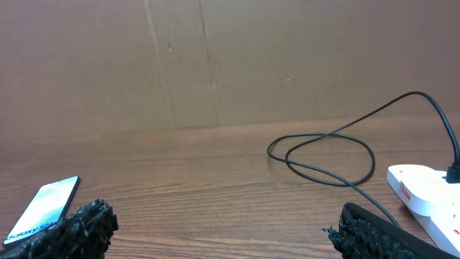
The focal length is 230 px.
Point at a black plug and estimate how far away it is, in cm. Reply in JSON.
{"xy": [453, 176], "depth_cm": 26.7}
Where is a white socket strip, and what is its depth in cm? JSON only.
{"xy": [428, 195], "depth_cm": 26.2}
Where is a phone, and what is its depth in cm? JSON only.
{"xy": [47, 208], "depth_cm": 40.9}
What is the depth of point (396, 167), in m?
0.333
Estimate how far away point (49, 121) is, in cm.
75.0
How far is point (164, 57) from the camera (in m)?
0.605
